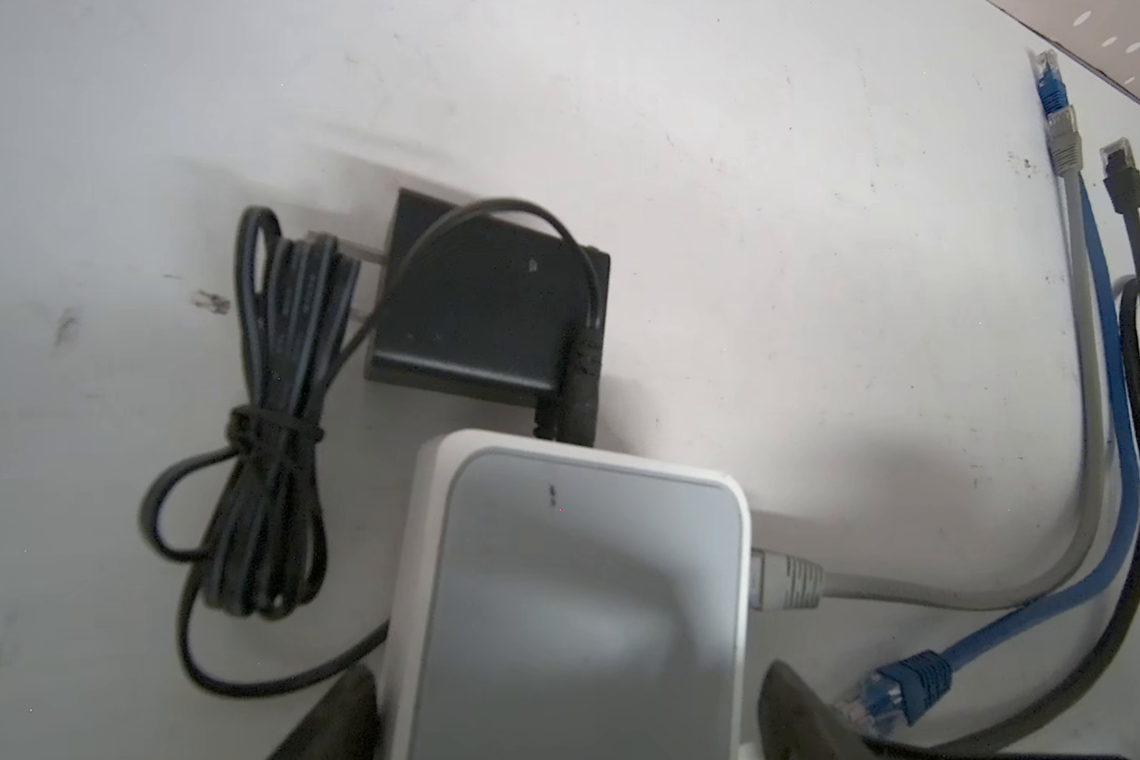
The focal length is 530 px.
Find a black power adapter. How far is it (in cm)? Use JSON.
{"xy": [483, 320], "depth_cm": 10.7}
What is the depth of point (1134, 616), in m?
0.234
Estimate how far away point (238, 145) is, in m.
0.121
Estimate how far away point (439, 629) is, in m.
0.084
